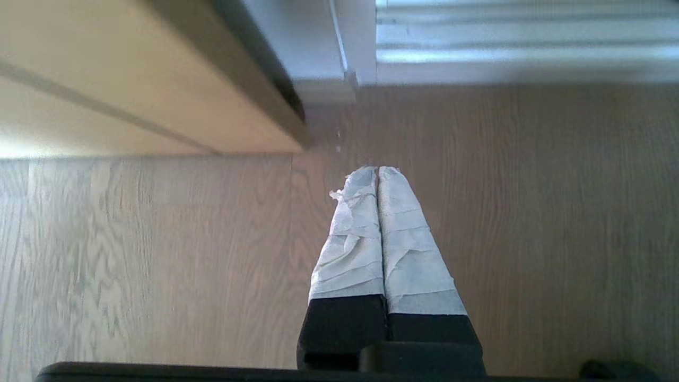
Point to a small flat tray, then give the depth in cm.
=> not in view
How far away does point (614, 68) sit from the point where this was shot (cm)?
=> 54.8 centimetres
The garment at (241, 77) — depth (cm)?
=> not visible
